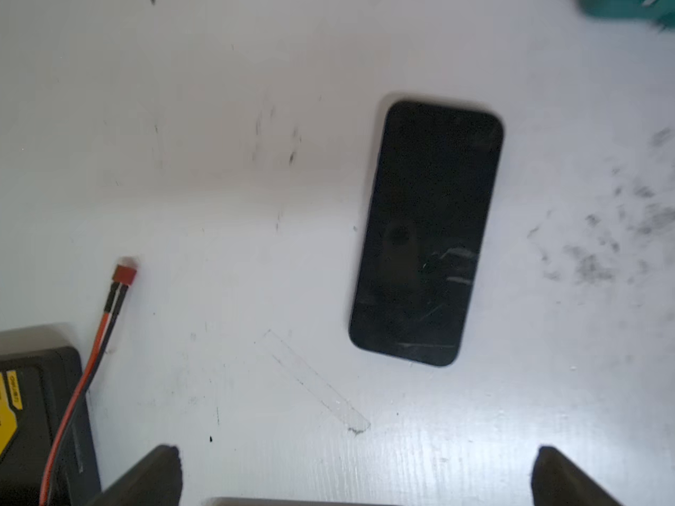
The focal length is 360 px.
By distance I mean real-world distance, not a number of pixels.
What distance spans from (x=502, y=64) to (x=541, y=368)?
17.8cm

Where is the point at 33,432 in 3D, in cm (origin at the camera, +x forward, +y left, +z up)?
(23.8, 19.7, -11.0)

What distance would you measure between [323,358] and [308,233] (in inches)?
3.08

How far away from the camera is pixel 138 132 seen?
253 mm

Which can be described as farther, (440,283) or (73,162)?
(73,162)

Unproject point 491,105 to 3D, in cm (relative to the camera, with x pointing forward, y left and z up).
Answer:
(21.8, -9.6, 8.5)

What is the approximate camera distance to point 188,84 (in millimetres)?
248

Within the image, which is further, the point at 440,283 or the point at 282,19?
the point at 282,19

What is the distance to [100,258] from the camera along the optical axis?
10.19 inches

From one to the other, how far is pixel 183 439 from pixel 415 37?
29.5cm

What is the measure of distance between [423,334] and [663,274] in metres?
0.148

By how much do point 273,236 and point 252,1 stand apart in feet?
0.470

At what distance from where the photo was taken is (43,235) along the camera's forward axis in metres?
0.265

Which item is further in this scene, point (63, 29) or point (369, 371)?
point (63, 29)

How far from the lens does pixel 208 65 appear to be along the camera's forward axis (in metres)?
0.245

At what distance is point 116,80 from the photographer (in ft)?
0.837

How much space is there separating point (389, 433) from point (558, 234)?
0.526ft

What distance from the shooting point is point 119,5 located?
25.4 centimetres

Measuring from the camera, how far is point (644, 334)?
206 millimetres

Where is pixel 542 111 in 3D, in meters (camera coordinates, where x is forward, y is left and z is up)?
(0.213, -0.126, 0.080)

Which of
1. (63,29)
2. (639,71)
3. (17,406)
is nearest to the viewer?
(639,71)

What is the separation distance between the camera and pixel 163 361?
253 millimetres

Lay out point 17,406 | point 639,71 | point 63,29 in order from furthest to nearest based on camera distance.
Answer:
point 63,29 > point 17,406 > point 639,71
